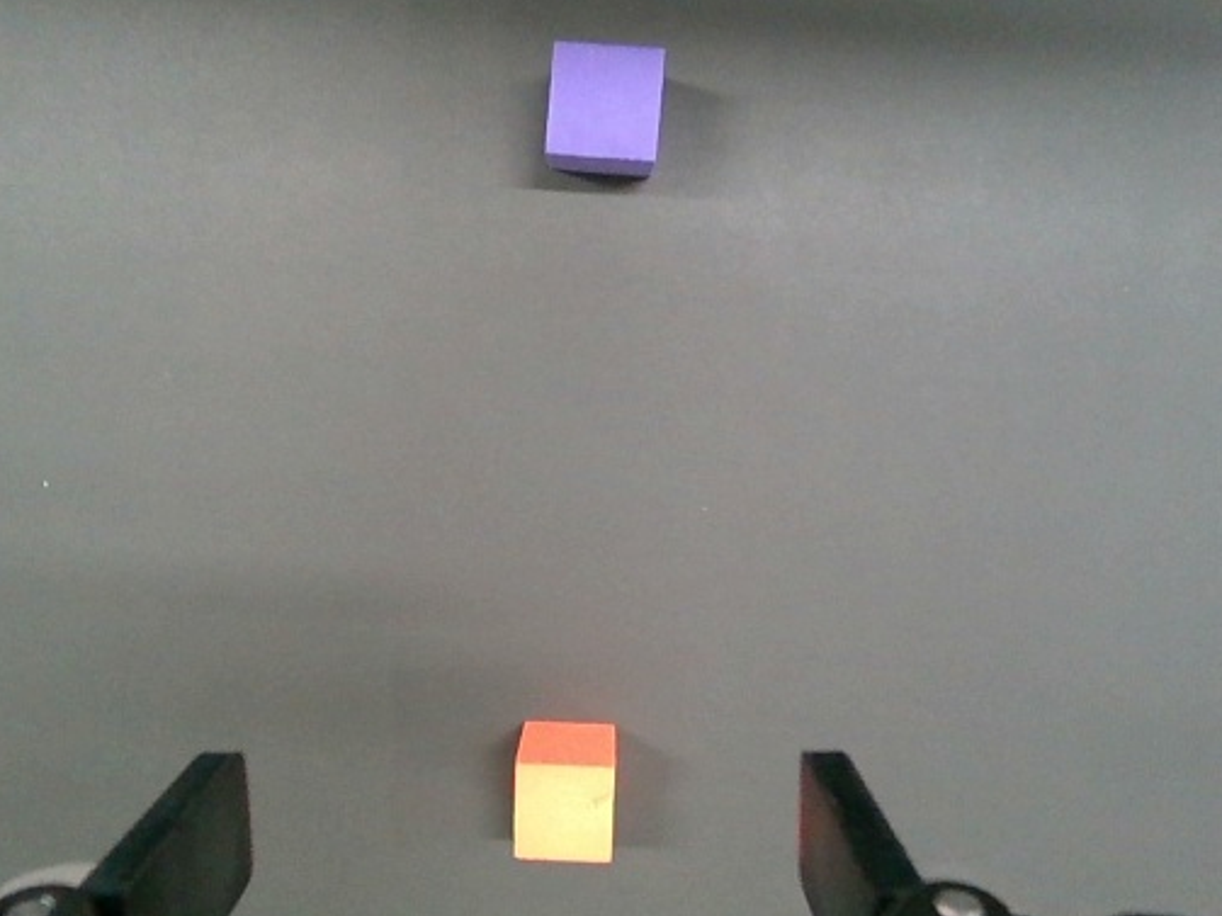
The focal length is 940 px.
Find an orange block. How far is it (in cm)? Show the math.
Pixel: (564, 790)
Edge pixels: (561, 860), (567, 722)
Apparent size = √((567 - 561)² + (860 - 722)²) = 138 px
True size ≈ 8.3 cm
Distance from the camera = focal length · true size / apparent size = 940 · 8.3 / 138 = 56.5 cm
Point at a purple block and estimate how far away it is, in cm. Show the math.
Pixel: (606, 105)
Edge pixels: (546, 105), (663, 114)
Apparent size = √((663 - 546)² + (114 - 105)²) = 117 px
True size ≈ 6.3 cm
Distance from the camera = focal length · true size / apparent size = 940 · 6.3 / 117 = 50.6 cm
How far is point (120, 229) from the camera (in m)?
0.59
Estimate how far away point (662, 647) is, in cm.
61.1
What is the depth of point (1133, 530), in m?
0.59
